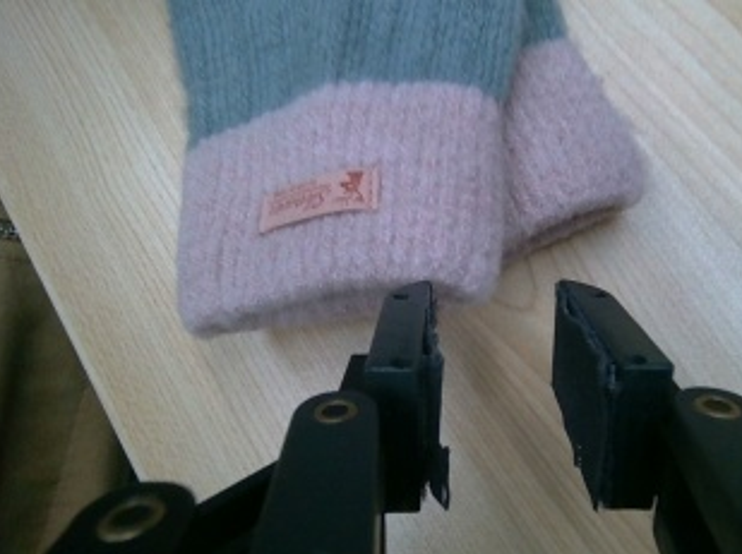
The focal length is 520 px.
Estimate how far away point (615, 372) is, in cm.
7.3
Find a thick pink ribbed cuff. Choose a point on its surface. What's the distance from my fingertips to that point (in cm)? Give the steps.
Where the fingertips would meet: pixel (491, 327), depth ~ 11.2 cm
Thick pink ribbed cuff: pixel (310, 269), depth ~ 11.9 cm
Ahead = object depth - fingertip depth = 11.9 - 11.2 = 0.7 cm
Right of the fingertips ~ -4.1 cm
Down from the fingertips ~ -1.3 cm
Distance = sqrt(ahead**2 + right**2 + down**2) = sqrt(0.7**2 + (-4.1)**2 + (-1.3)**2) = 4.4 cm
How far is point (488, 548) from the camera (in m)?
0.134
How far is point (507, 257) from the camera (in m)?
0.144
